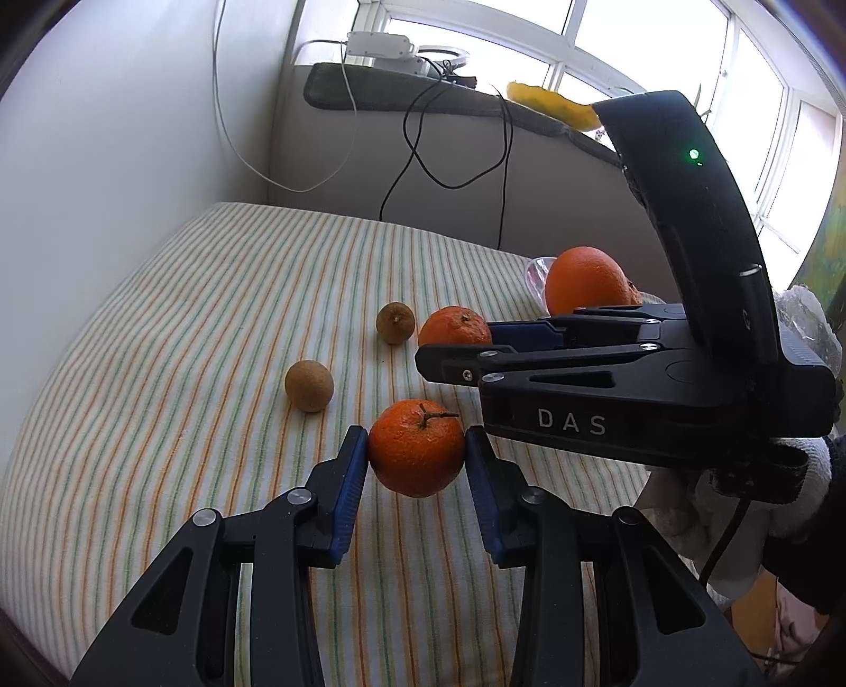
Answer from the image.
Suppose the picture is shown in a mirror. Does the striped cloth @ 212,317 then appear on the left? no
Would cropping away the left half of the photo leave the part of the striped cloth @ 212,317 in it? no
